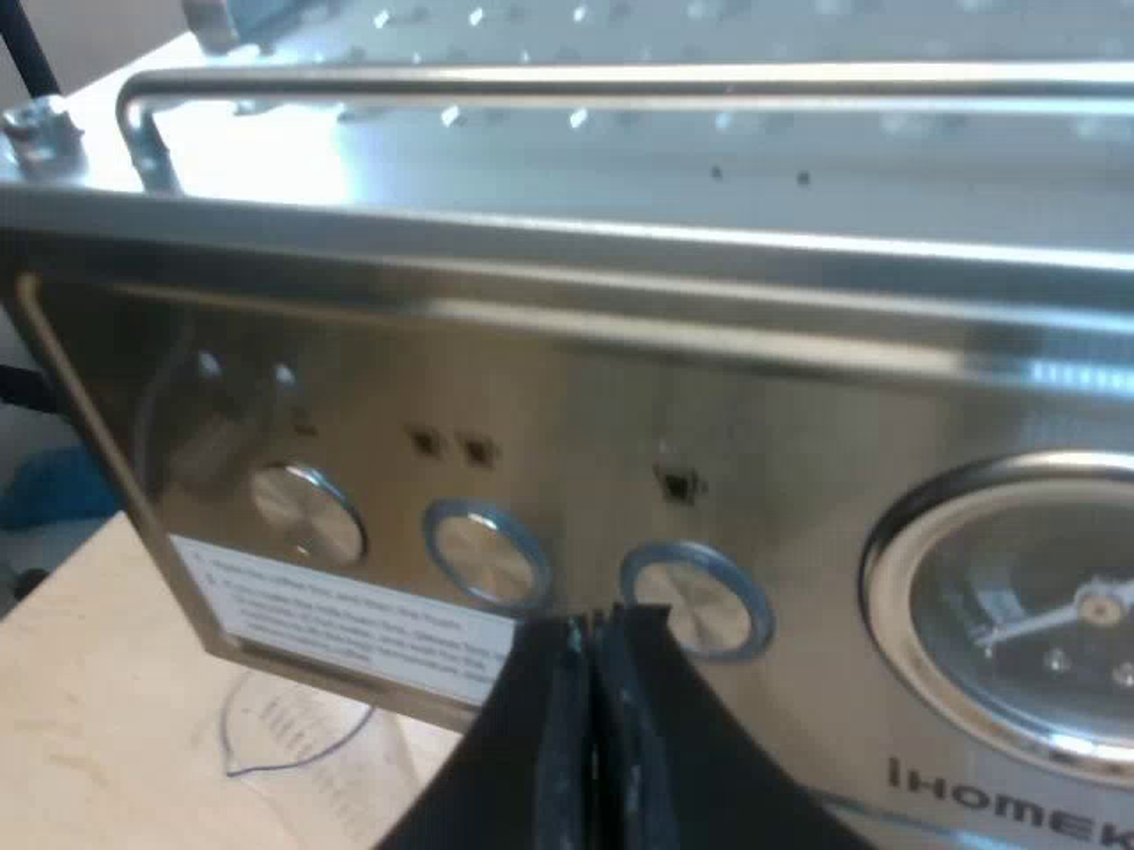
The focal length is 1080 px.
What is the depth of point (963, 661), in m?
0.12
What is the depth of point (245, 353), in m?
0.14
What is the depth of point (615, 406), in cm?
11.7
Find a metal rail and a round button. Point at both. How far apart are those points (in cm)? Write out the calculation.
Metal rail: pixel (621, 80), depth ~ 11.7 cm
Round button: pixel (697, 602), depth ~ 13.2 cm
Offset across the image ~ 5.9 cm
Depth offset = 13.2 - 11.7 = 1.5 cm
Distance = sqrt(offset across the image**2 + depth offset**2) = sqrt(5.9**2 + 1.5**2) = 6.1 cm
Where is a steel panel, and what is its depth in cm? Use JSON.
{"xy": [621, 408], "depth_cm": 11.7}
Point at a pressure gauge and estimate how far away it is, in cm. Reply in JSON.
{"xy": [1048, 620], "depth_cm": 11.5}
